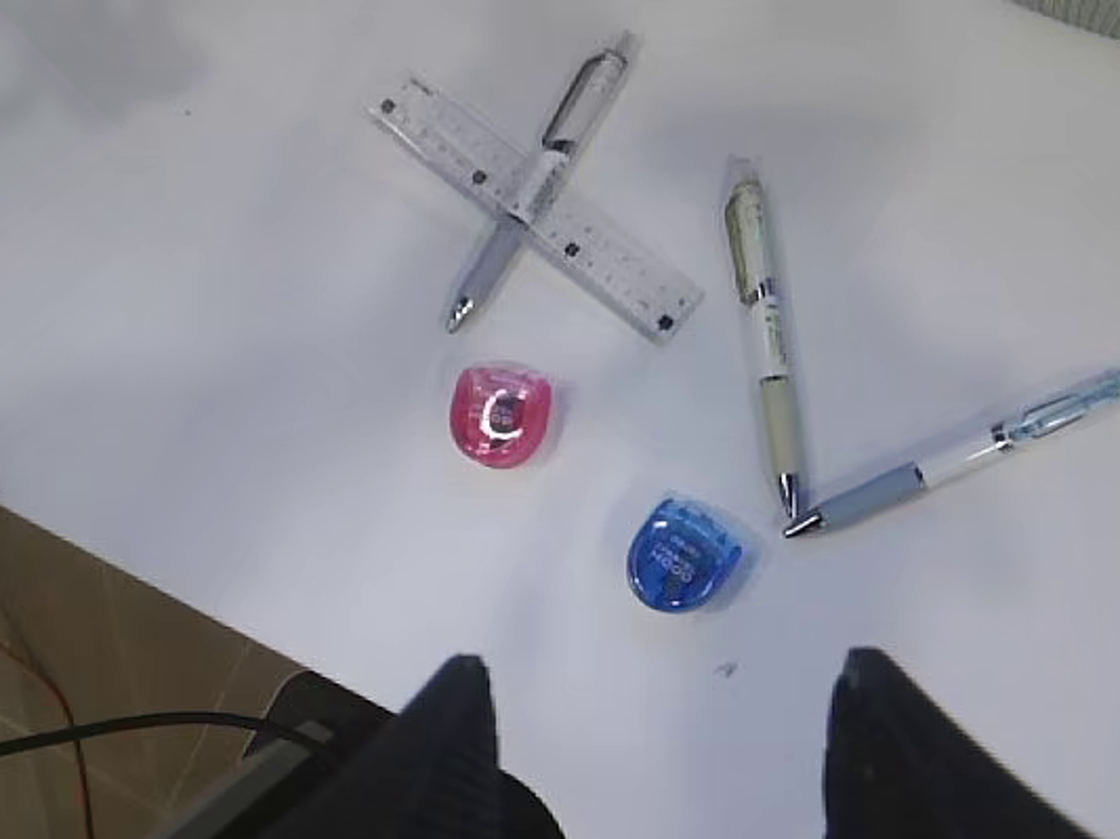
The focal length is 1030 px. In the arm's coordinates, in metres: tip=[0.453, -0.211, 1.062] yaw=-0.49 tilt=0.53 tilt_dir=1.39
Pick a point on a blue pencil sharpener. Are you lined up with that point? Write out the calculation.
Blue pencil sharpener: pixel (683, 551)
Going straight down, the gripper lands at: (769, 585)
Error right in the picture ≈ -0.031 m
Error up in the picture ≈ 0.014 m
Picture right, in the arm's axes = (cos(yaw), sin(yaw)) = (cos(-0.49), sin(-0.49)) = (0.882, -0.471)
Picture up, in the arm's axes = (-sin(yaw), cos(yaw)) = (0.471, 0.882)
Move = error right * picture right + error up * picture up = -0.031 * (0.882, -0.471) + 0.014 * (0.471, 0.882) = (-0.021, 0.027) m
Goal = tip + move = (0.453, -0.211) + (-0.021, 0.027) = (0.432, -0.184) m
Distance to move = sqrt((-0.021)^2 + 0.027^2) = 0.034 m
Lined up (within 0.02 m)? 0.034 >= 0.02, so no
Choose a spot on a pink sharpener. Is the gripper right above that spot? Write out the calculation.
Pink sharpener: pixel (501, 400)
Going straight down, the gripper lands at: (769, 585)
Error right in the picture ≈ -0.105 m
Error up in the picture ≈ 0.073 m
Picture right, in the arm's axes = (cos(yaw), sin(yaw)) = (cos(-0.49), sin(-0.49)) = (0.882, -0.471)
Picture up, in the arm's axes = (-sin(yaw), cos(yaw)) = (0.471, 0.882)
Move = error right * picture right + error up * picture up = -0.105 * (0.882, -0.471) + 0.073 * (0.471, 0.882) = (-0.058, 0.114) m
Goal = tip + move = (0.453, -0.211) + (-0.058, 0.114) = (0.395, -0.097) m
Distance to move = sqrt((-0.058)^2 + 0.114^2) = 0.128 m
Lined up (within 0.02 m)? 0.128 >= 0.02, so no
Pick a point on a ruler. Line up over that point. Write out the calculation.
Ruler: pixel (444, 135)
Going straight down, the gripper lands at: (769, 585)
Error right in the picture ≈ -0.136 m
Error up in the picture ≈ 0.189 m
Picture right, in the arm's axes = (cos(yaw), sin(yaw)) = (cos(-0.49), sin(-0.49)) = (0.882, -0.471)
Picture up, in the arm's axes = (-sin(yaw), cos(yaw)) = (0.471, 0.882)
Move = error right * picture right + error up * picture up = -0.136 * (0.882, -0.471) + 0.189 * (0.471, 0.882) = (-0.031, 0.231) m
Goal = tip + move = (0.453, -0.211) + (-0.031, 0.231) = (0.422, 0.020) m
Distance to move = sqrt((-0.031)^2 + 0.231^2) = 0.233 m
Lined up already (within 0.02 m)? 0.233 >= 0.02, so no
